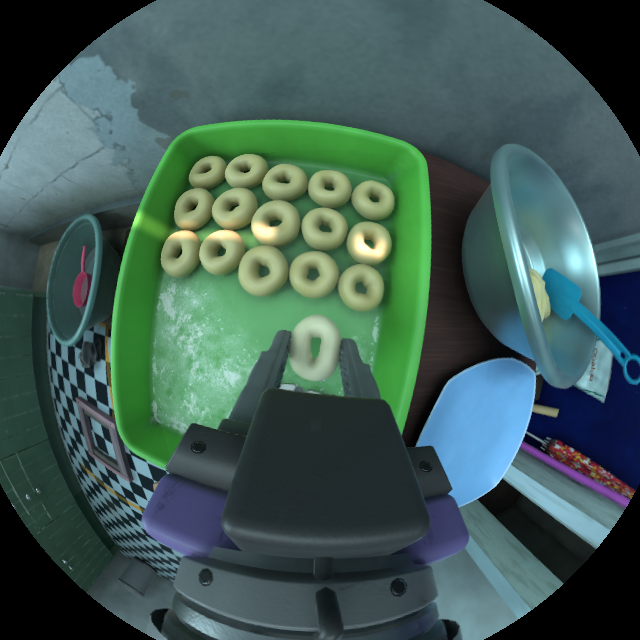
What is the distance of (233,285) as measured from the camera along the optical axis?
0.742 feet

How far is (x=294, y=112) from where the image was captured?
0.707 ft

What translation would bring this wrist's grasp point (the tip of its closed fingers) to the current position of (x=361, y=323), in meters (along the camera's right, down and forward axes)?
(0.049, -0.015, 0.065)

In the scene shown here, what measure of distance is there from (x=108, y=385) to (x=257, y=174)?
958 millimetres

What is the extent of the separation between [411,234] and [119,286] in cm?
32.1

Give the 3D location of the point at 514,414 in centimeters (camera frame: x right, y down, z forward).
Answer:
(33.4, 16.2, 23.9)

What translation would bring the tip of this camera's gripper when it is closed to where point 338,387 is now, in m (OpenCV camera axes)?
(0.024, 0.056, 0.063)

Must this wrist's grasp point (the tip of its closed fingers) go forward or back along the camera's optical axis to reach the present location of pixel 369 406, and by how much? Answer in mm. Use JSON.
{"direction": "back", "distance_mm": 122}

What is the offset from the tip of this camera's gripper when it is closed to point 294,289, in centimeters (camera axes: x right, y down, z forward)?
(-2.4, -5.1, 6.2)

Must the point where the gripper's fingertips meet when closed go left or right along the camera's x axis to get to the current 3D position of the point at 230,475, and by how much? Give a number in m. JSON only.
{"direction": "left", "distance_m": 0.019}

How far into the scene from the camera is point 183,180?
0.208 metres

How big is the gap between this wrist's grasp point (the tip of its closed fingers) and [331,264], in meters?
0.086

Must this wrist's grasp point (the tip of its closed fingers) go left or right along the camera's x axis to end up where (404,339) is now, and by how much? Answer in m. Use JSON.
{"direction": "right", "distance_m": 0.083}

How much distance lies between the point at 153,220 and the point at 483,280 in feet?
1.245

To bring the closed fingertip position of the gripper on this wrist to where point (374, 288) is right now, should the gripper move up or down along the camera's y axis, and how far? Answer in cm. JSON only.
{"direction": "up", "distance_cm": 5.1}

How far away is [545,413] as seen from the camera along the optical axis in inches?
14.45

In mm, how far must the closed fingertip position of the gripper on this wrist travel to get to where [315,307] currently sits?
71

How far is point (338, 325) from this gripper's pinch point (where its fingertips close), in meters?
0.069

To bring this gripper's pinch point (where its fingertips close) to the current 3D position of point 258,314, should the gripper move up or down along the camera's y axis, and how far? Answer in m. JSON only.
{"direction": "up", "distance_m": 0.025}

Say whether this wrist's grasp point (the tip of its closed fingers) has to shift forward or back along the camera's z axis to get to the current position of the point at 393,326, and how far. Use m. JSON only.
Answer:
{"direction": "forward", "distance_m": 0.043}
